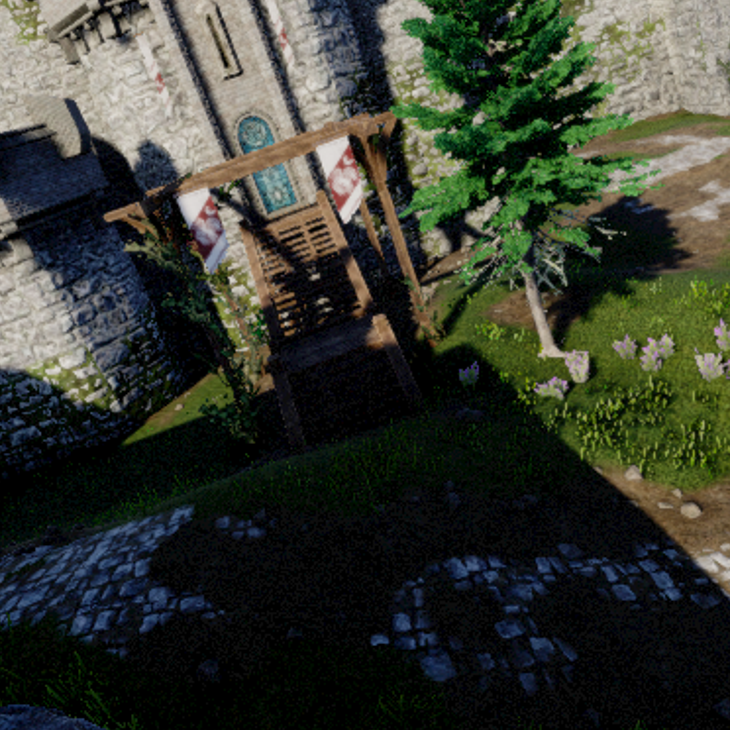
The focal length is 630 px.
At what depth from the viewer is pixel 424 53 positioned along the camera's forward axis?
1302 centimetres

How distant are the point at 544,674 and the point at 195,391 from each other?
20009 mm

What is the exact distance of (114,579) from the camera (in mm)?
9935

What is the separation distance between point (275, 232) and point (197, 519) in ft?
44.5

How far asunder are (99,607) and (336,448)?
5509mm

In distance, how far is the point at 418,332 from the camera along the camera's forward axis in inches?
787

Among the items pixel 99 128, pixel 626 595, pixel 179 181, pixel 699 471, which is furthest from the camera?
pixel 99 128

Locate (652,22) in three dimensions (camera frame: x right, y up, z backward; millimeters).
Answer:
(17141, 20477, -36378)

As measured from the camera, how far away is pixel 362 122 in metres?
15.1

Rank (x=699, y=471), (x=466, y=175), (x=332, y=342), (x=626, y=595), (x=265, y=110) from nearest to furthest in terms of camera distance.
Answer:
(x=626, y=595) → (x=699, y=471) → (x=466, y=175) → (x=332, y=342) → (x=265, y=110)

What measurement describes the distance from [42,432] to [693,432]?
2148 cm

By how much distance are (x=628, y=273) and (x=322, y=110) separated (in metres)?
13.3

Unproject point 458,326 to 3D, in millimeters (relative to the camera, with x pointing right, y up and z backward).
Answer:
(2824, 1199, -18932)

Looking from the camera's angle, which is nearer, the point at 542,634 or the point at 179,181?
the point at 542,634

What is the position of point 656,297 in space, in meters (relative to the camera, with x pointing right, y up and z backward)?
(8.00, 1.89, -17.07)

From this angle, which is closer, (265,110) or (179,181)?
(179,181)

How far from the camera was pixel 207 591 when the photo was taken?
945 cm

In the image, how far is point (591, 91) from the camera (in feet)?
47.6

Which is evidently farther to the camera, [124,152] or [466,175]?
[124,152]

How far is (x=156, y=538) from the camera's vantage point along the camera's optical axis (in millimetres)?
10869

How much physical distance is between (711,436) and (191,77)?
2091 cm

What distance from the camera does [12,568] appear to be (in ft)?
37.1

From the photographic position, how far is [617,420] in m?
12.6
